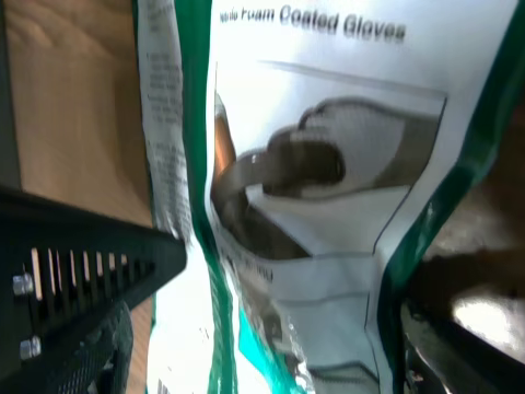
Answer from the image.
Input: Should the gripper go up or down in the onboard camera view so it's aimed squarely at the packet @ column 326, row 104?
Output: up
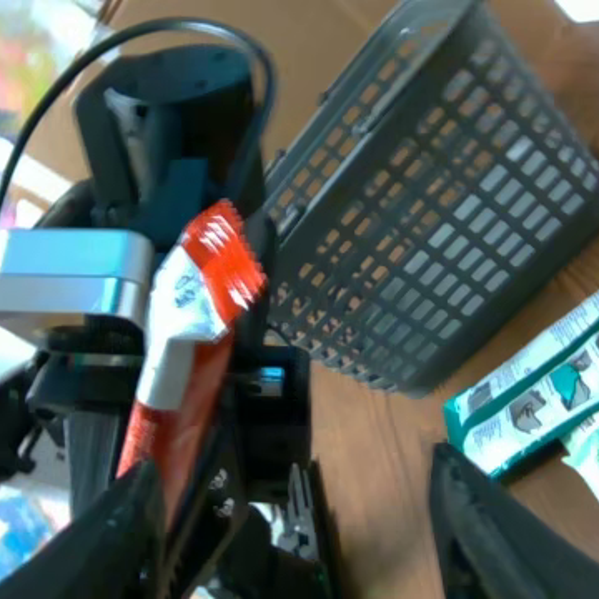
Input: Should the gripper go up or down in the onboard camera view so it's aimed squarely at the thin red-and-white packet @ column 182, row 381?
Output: up
